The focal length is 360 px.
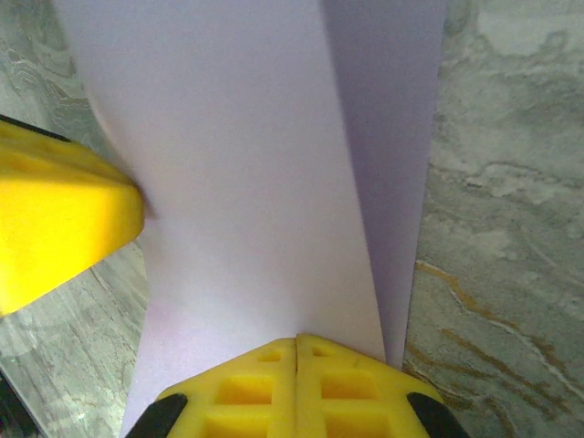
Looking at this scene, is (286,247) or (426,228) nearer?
(426,228)

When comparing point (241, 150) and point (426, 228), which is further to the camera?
point (241, 150)

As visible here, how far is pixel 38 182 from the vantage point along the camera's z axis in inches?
3.20

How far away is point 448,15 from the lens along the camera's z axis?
60 millimetres

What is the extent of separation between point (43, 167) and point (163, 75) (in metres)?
0.043

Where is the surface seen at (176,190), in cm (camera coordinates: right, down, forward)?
(-3.8, -0.9, 11.5)

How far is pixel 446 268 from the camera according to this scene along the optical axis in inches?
2.69

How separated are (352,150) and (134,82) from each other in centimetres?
8.6

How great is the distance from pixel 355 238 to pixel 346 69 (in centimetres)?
3.5

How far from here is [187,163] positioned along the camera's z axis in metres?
0.109

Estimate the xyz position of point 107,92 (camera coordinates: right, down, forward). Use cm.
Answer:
(-6.9, -4.7, 13.1)

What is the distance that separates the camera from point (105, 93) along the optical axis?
13.2 centimetres

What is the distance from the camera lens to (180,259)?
12.1 cm

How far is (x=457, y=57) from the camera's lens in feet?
0.198

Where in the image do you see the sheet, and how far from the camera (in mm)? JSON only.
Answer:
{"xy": [246, 164], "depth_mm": 94}

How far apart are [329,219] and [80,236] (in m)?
0.064

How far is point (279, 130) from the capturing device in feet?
0.279

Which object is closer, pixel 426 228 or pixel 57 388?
pixel 426 228
